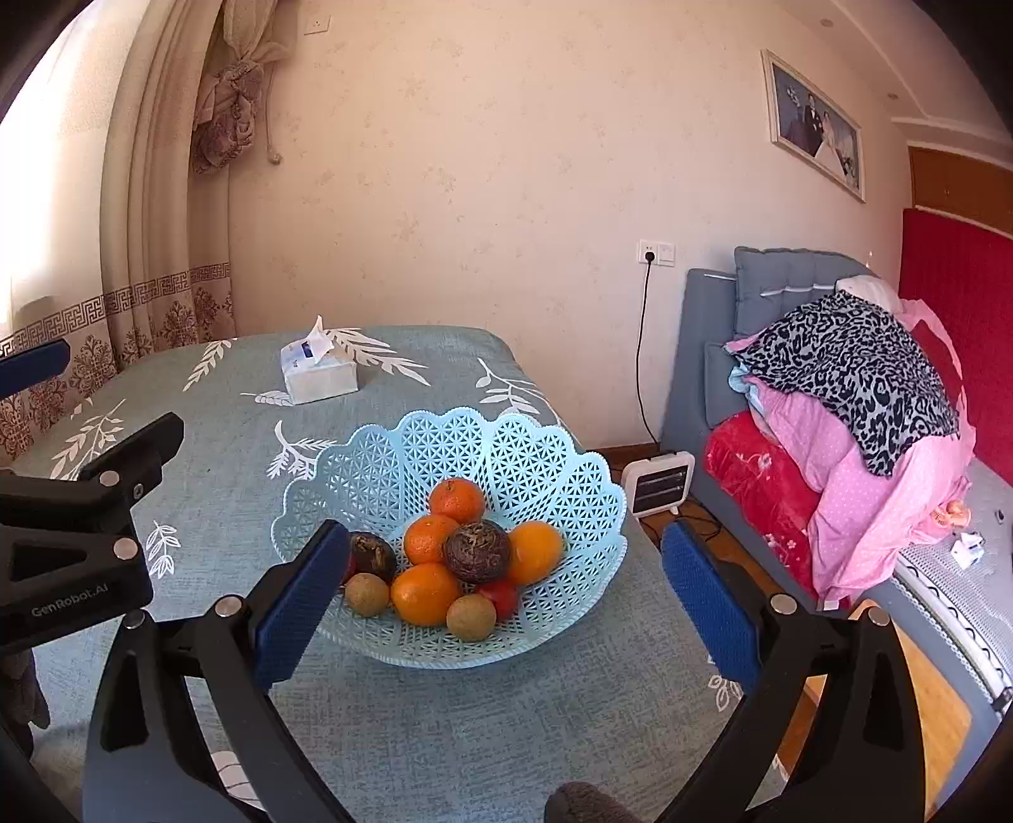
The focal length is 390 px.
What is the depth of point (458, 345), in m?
0.623
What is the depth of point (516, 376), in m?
0.547
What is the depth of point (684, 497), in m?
1.368
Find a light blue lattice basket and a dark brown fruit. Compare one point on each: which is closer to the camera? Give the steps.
Light blue lattice basket: at (374, 484), depth: about 28.8 cm
Dark brown fruit: at (476, 552), depth: about 19.9 cm
Compare the depths: 19.9 < 28.8
Closer to the camera: dark brown fruit
